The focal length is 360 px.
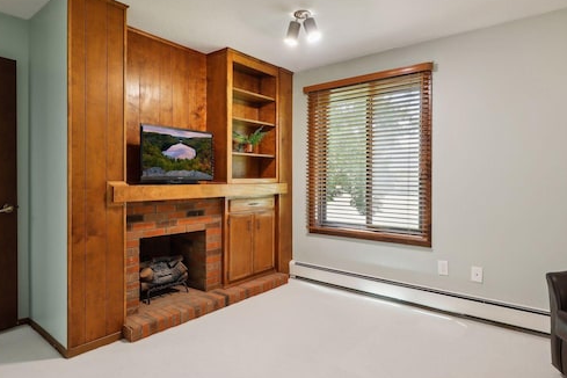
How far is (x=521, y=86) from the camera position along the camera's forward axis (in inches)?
116

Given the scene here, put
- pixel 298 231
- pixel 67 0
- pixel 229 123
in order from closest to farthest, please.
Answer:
pixel 67 0
pixel 229 123
pixel 298 231

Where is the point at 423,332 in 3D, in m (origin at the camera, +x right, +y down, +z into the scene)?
(1.08, 1.11, 2.84)

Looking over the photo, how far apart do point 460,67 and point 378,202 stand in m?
1.40

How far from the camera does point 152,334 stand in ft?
8.67

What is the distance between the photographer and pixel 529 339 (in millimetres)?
2739

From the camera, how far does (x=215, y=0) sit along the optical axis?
2549mm

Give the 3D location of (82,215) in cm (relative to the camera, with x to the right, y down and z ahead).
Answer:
(-136, 18, 235)

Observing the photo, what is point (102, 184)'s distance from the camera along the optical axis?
2.45 meters

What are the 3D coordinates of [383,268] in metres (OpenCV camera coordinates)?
(0.99, 0.80, 3.65)

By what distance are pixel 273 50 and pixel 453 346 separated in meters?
2.98

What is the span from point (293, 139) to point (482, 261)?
2303 millimetres

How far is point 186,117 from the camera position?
3512 mm

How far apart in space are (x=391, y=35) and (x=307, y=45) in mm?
748

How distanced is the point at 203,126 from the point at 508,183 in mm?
2793

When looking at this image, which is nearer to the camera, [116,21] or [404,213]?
[116,21]

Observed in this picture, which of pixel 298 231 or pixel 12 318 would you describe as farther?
pixel 298 231

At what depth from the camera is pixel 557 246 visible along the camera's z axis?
2.82 meters

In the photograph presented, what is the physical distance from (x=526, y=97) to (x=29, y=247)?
13.5 ft

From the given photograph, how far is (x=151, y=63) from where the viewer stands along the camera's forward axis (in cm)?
318

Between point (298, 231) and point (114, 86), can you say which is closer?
point (114, 86)

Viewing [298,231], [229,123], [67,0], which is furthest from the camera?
[298,231]

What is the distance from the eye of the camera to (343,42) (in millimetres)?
3366
